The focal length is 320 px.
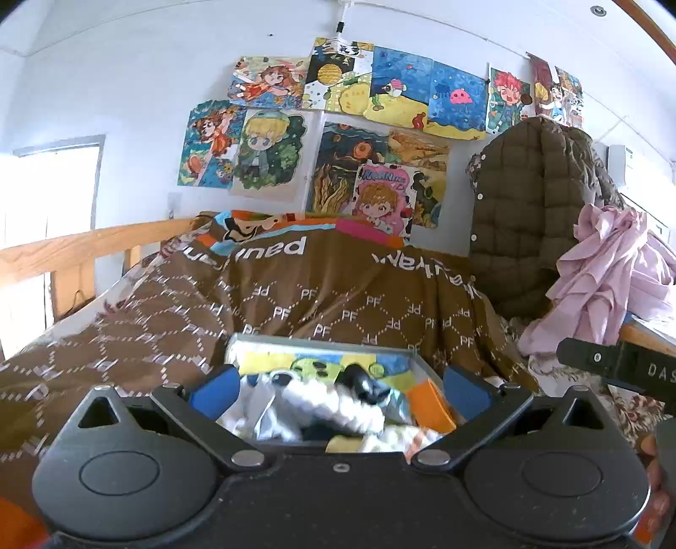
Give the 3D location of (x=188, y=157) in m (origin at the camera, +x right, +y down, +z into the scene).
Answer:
(-0.640, -0.559, 1.120)

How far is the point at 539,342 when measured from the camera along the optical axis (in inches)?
23.65

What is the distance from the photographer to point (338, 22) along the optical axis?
39.17 inches

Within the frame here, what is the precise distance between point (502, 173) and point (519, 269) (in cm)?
31.5

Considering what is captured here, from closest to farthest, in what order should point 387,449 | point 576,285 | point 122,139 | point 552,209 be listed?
point 387,449, point 576,285, point 552,209, point 122,139

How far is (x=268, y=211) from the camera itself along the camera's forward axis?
119.3cm

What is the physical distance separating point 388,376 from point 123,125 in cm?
152.0

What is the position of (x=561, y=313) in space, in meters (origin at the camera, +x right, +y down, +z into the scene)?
(0.478, 0.048, 0.569)

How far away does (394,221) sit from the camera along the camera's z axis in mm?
1213

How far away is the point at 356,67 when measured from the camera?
3.474 ft

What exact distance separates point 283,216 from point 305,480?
1.13 metres

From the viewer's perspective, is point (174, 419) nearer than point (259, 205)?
Yes

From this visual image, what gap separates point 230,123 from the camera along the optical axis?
1098 millimetres

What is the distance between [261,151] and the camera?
1.13m

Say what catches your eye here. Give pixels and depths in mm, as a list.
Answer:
- brown bedspread (295, 295): 666 mm
- wooden bed rail (85, 249): 445 mm
- brown quilted jacket (532, 210): 789 mm
- shallow grey box (320, 343): 574 mm

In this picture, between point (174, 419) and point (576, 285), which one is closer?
point (174, 419)

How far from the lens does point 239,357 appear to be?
19.33 inches

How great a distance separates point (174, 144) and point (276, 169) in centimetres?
48.3
